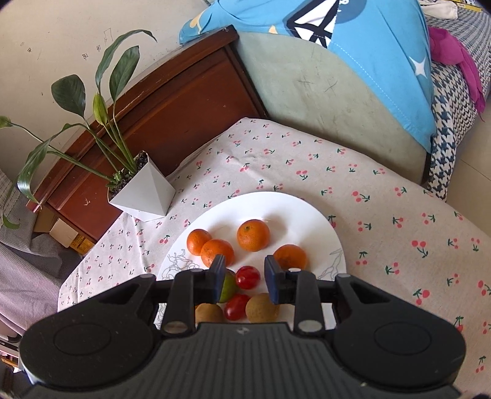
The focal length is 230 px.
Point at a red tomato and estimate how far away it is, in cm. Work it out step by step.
Position in the image: (248, 276)
Opposite edges: (248, 265), (248, 289)
Size in the image = 289 - 265 = 24 px
True size ~ 2.1 cm
Depth = focal length * true size / size in the image = 230 * 2.1 / 24 = 20.1 cm
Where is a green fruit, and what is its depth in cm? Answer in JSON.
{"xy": [230, 288], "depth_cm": 18.6}
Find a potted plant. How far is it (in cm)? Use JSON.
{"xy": [138, 189], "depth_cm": 30.6}
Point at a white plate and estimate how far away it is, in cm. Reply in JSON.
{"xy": [294, 222], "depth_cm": 21.5}
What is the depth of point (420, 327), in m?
0.04
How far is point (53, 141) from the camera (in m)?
0.56
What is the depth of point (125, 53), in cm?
25.7
